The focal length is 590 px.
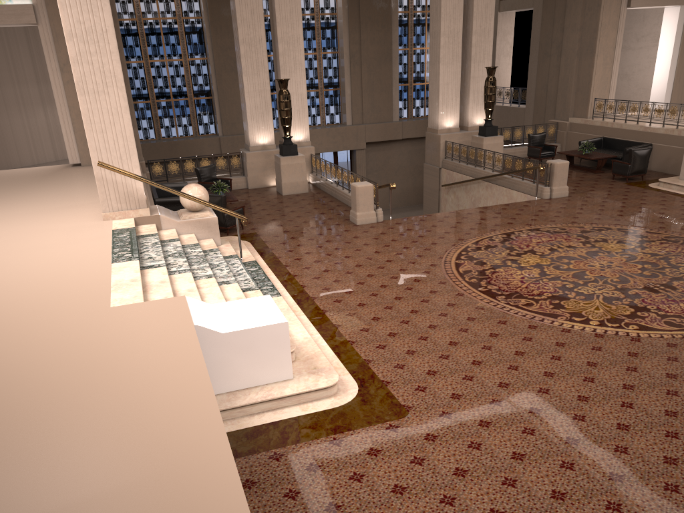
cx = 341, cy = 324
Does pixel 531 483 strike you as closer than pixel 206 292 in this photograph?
Yes

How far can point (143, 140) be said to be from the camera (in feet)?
72.0

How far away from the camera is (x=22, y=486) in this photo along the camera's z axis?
3542mm

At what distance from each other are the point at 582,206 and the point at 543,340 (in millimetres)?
7024

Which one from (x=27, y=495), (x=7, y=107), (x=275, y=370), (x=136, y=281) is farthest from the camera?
(x=7, y=107)

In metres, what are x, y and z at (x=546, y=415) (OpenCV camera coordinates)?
(1.98, 0.88, 5.68)

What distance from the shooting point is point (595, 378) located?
6267 millimetres

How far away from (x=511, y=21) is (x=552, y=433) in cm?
2141

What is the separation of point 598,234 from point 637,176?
584cm

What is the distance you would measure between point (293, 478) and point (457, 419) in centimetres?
173

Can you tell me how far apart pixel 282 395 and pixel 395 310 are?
2.73 metres

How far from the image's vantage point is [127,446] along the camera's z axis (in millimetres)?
3868

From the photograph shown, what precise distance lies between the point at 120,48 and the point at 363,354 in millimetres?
11598

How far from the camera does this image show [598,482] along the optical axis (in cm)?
478

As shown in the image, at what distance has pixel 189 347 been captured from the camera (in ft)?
17.0

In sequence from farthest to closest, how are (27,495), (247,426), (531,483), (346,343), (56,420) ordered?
(346,343) → (247,426) → (531,483) → (56,420) → (27,495)

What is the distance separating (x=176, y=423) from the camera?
410 centimetres

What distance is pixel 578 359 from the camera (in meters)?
6.67

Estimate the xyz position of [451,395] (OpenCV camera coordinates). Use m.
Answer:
(1.13, 0.74, 6.08)

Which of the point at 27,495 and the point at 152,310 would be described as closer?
the point at 27,495

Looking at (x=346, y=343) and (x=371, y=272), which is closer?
(x=346, y=343)

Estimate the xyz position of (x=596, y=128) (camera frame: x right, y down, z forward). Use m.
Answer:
(7.78, -5.97, 17.97)

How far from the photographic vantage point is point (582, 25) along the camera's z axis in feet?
59.4
